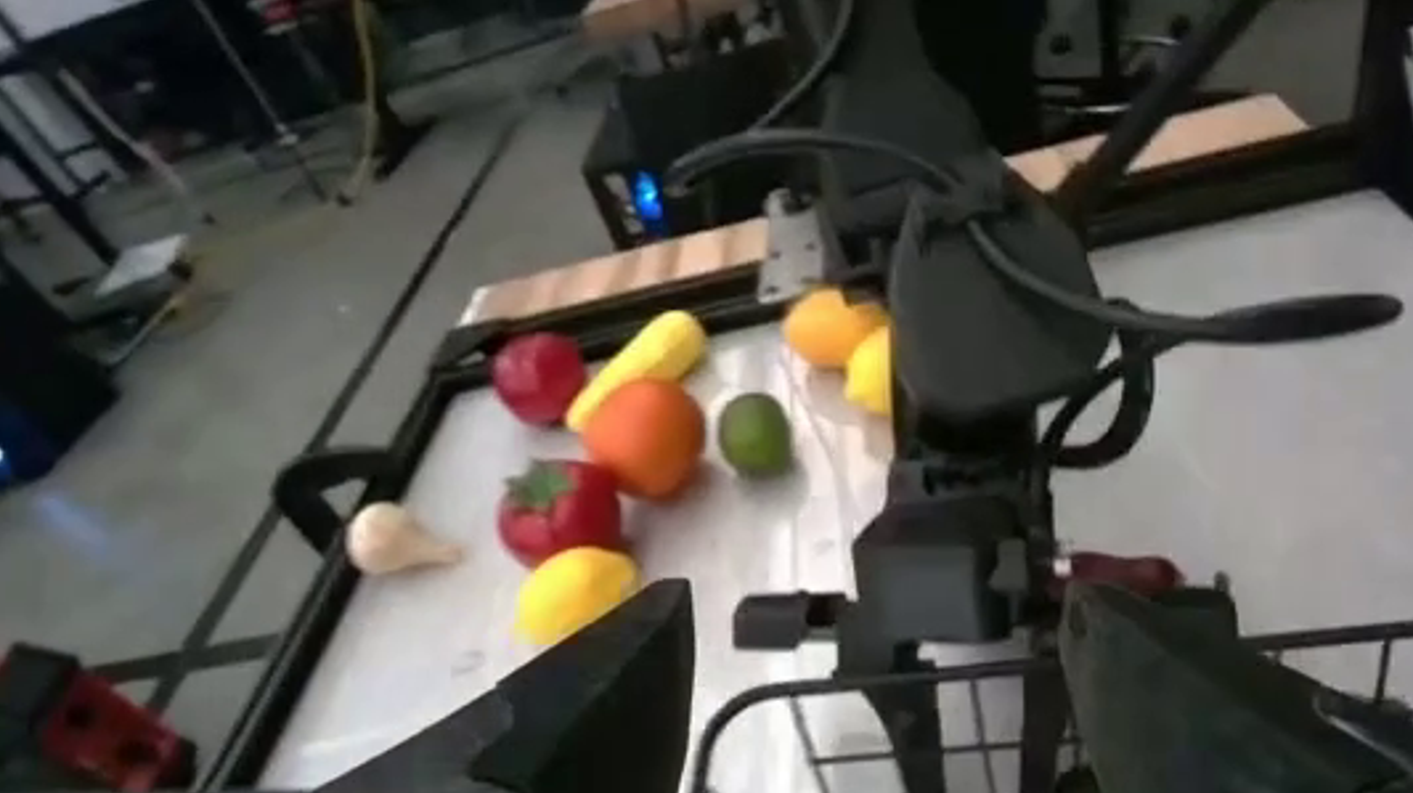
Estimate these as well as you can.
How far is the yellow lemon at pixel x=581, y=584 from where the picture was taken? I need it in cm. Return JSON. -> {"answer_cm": 45.6}
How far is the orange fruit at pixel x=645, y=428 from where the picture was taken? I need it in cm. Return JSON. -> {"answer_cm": 52.1}
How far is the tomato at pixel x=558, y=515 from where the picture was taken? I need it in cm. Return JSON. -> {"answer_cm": 48.3}
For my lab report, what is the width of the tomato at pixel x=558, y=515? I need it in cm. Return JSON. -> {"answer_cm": 6.8}
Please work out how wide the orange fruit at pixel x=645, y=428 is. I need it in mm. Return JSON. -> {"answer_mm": 72}
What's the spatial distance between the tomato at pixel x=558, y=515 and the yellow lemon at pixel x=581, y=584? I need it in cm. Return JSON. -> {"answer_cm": 4.9}
